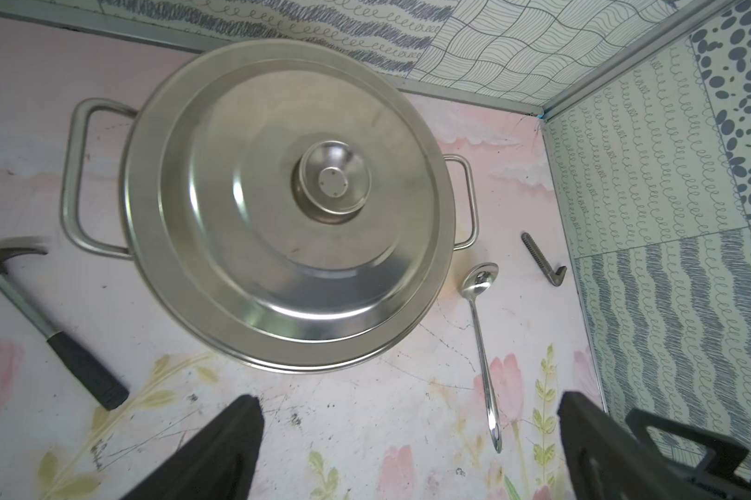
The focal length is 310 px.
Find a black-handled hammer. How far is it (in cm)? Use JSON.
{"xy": [105, 387], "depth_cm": 29.1}
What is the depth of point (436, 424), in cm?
44.8
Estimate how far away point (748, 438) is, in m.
0.50
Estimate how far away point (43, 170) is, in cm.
30.9
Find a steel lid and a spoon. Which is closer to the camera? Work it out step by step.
Steel lid: pixel (287, 190), depth ≈ 23.7 cm
Spoon: pixel (482, 275), depth ≈ 49.5 cm
Depths: 23.7 < 49.5
Closer to the camera: steel lid
